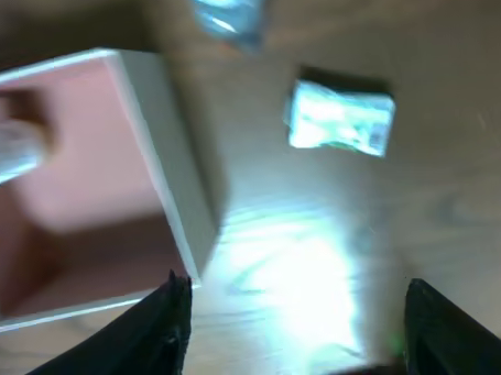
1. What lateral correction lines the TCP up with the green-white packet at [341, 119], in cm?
right 3.7
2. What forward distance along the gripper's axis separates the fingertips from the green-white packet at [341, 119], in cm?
22.9
